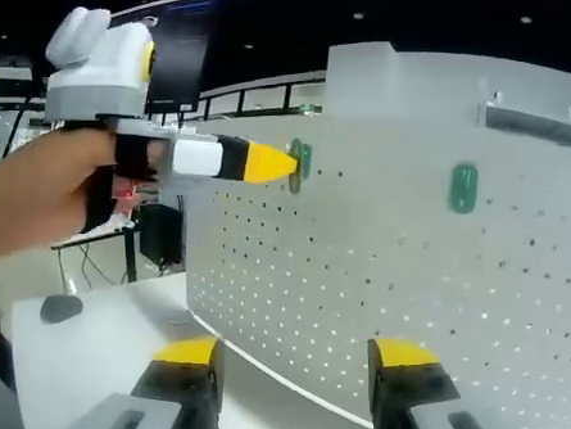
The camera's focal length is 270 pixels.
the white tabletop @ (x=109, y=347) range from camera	13.5 inches
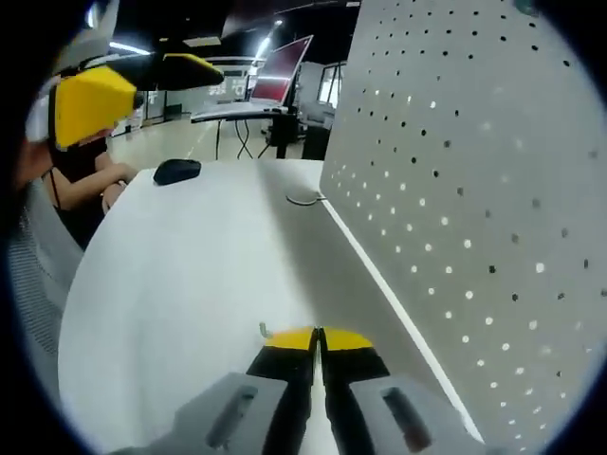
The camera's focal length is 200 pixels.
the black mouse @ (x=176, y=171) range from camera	11.5 inches
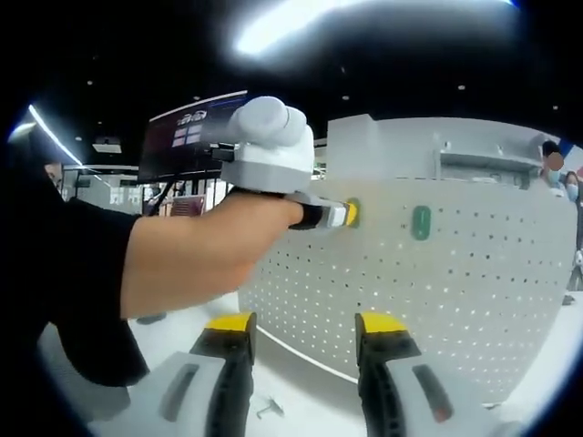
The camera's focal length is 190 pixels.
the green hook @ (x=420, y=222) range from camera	8.6 inches
